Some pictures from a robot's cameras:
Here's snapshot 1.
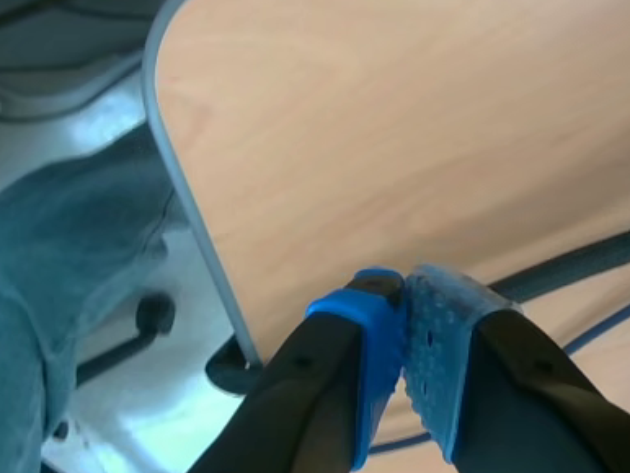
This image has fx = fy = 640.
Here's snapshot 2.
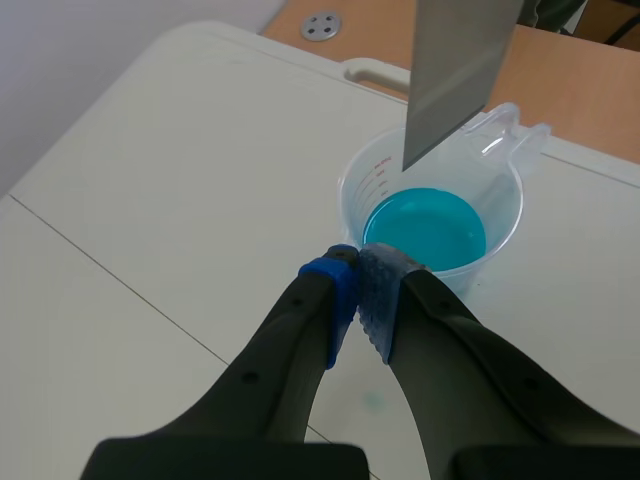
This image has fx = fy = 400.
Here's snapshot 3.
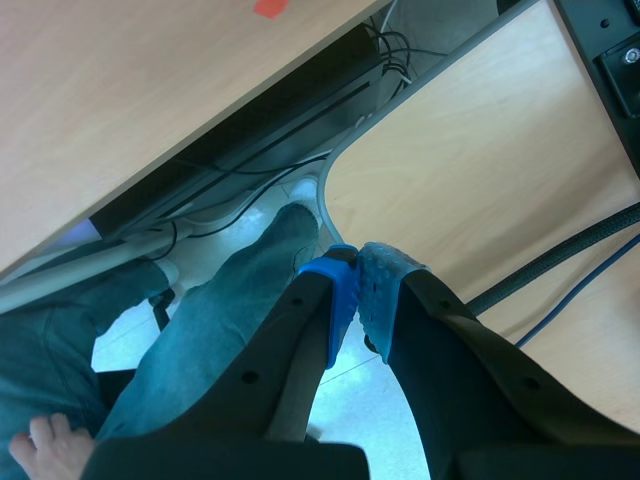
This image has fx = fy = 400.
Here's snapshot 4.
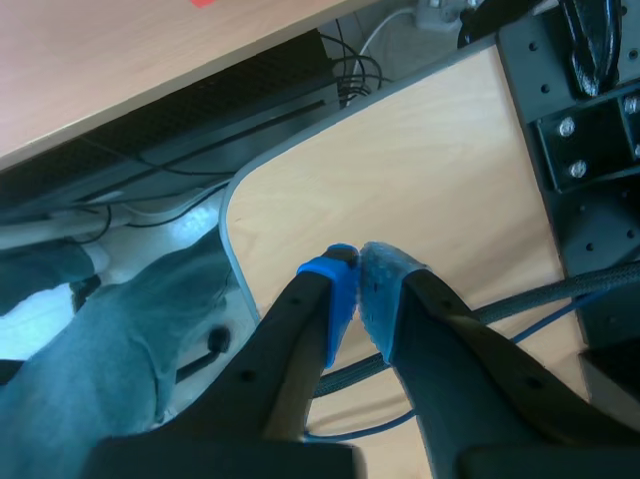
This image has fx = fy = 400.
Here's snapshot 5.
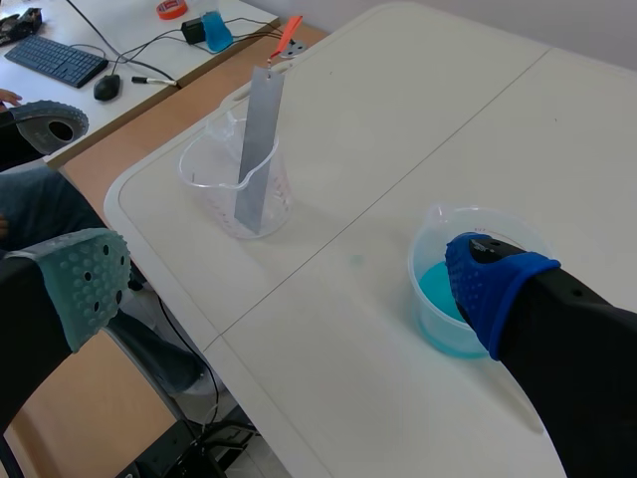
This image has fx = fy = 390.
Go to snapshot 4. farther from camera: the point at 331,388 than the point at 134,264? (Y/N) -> N
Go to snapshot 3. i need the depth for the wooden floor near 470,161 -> Its depth is about 0.332 meters.
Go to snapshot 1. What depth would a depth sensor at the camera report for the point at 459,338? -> Depth: 0.102 meters.
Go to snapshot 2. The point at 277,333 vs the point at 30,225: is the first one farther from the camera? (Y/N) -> N
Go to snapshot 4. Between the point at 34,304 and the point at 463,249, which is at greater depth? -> The point at 34,304 is the farther one.
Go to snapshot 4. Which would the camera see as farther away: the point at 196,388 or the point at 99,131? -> The point at 196,388, it's more distant.
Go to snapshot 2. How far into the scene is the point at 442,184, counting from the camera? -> Close to 0.265 meters.
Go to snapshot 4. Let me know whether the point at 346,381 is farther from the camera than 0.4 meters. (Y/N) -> N
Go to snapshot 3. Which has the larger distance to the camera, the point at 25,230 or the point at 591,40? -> The point at 25,230 is more distant.
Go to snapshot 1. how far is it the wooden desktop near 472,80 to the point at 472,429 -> I'd say 0.211 meters.
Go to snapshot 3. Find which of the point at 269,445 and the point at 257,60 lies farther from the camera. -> That would be the point at 257,60.
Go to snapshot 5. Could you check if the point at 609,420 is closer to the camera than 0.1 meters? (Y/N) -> Y
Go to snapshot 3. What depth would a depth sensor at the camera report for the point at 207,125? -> The depth is 0.373 meters.
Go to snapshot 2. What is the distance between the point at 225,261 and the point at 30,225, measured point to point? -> Straight line: 0.207 meters.
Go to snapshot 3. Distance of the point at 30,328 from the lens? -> Around 0.770 meters.
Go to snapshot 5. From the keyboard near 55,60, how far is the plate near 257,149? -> 1.121 meters
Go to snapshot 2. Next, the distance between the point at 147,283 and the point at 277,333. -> About 0.279 meters.
